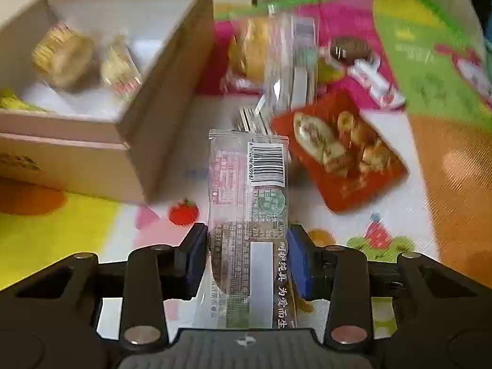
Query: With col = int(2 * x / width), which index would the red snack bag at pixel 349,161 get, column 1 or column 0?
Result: column 1
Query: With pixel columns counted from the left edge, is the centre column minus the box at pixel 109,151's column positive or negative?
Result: positive
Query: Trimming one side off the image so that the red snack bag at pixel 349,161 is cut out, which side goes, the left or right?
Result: right
